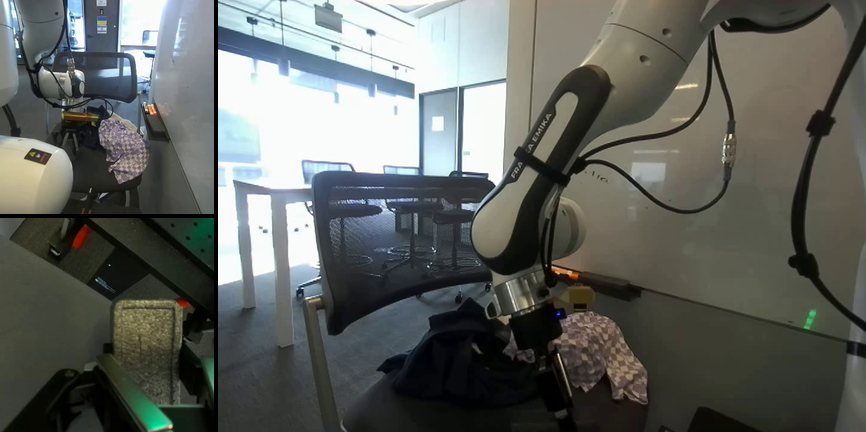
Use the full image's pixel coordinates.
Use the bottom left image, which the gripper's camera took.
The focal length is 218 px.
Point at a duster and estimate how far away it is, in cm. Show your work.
Position in the image: (147, 337)
Endpoints: (113, 351), (179, 352)
Span in pixels = √((179 - 113)² + (352 - 351)²) = 66 px
Physical span ≈ 4.8 cm
Depth = focal length · physical span / span in pixels = 218 · 4.8 / 66 = 15.9 cm
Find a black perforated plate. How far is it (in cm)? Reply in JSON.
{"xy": [196, 256], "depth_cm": 28.0}
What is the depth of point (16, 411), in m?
0.196
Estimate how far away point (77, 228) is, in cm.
27.0
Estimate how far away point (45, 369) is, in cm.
20.9
